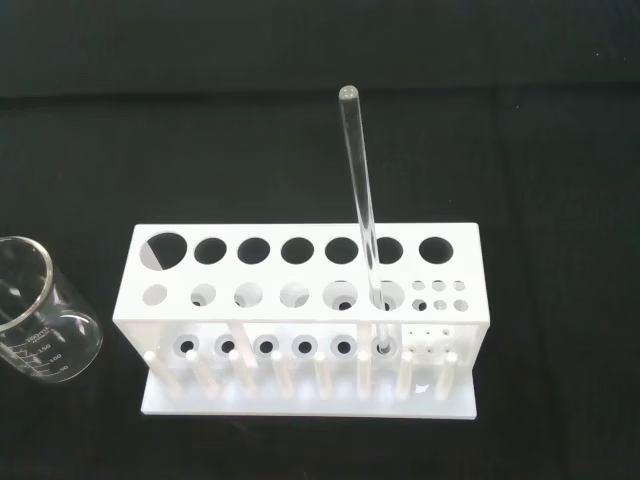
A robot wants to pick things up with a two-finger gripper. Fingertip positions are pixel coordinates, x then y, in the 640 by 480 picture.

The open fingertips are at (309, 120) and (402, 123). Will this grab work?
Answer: Yes

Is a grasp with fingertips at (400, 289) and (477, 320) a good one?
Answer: No

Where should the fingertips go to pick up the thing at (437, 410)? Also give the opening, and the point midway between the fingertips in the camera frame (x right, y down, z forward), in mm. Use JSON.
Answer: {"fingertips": [[323, 171], [333, 116]], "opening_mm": 32, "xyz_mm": [2, -42, 263]}

